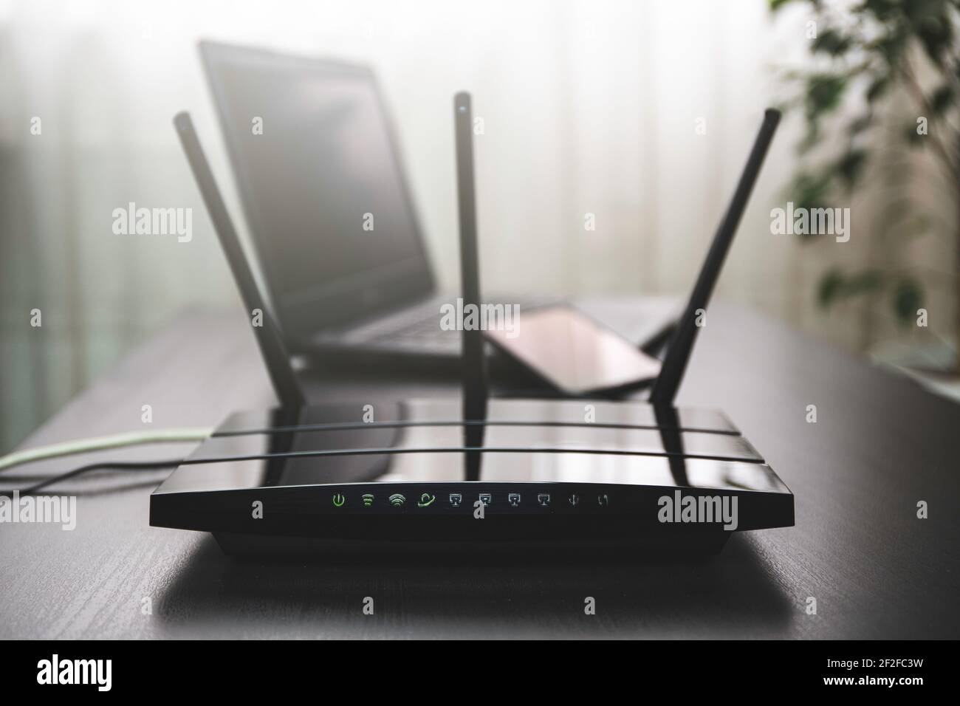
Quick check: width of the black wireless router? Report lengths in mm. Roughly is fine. 228
